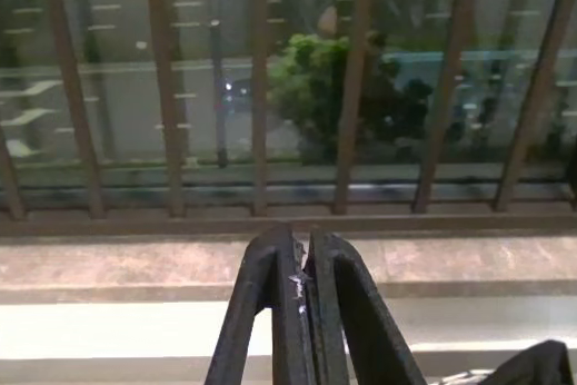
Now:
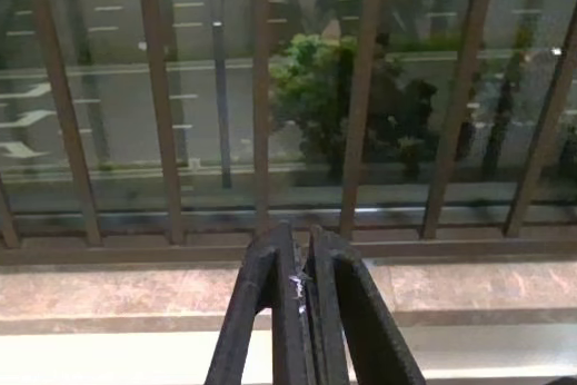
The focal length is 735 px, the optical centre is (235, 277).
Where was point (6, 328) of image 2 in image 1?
[12, 298]
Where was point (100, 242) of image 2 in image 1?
[103, 214]
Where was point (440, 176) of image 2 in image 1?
[431, 156]
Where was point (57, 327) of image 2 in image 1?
[61, 297]
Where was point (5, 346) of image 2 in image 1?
[10, 317]
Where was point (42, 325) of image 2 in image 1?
[47, 295]
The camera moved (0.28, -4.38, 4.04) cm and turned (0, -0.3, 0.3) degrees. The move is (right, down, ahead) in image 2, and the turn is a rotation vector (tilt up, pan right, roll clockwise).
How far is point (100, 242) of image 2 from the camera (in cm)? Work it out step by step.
In image 1: (103, 214)
Lens distortion: small
Corrected for the turn = (103, 214) rotated by (0, 0.3, -0.3) degrees = (107, 215)
Shift in y = 215 - 242 = -27 px
Pixels from centre = 215 - 277 = -62 px
Depth = (focal length · move down - pixels from centre · move ahead) / shift = (735 · (-4.38) - (-62) · 4.04) / (-27) = (-3219.3 - (-250.48)) / (-27) = -2968.82 / (-27) = 110.0 cm
